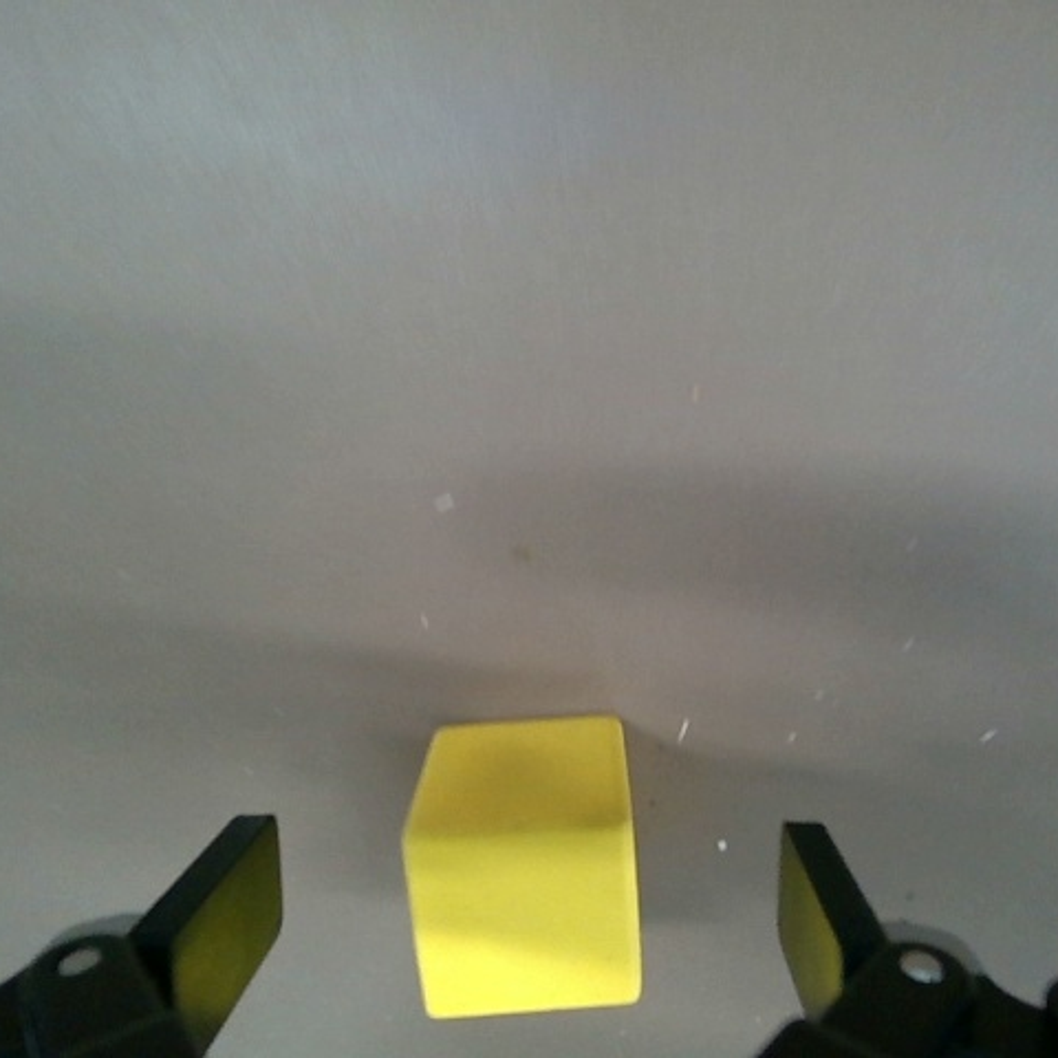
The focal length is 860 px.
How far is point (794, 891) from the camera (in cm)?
13.6
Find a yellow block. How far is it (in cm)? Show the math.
Position in the image: (527, 865)
Edge pixels: (509, 722), (532, 1012)
Size in pixels = √((532 - 509)² + (1012 - 722)²) = 291 px
True size ≈ 6.7 cm
Distance from the camera = focal length · true size / size in pixels = 860 · 6.7 / 291 = 19.8 cm
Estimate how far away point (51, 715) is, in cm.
22.9
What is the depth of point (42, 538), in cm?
21.6
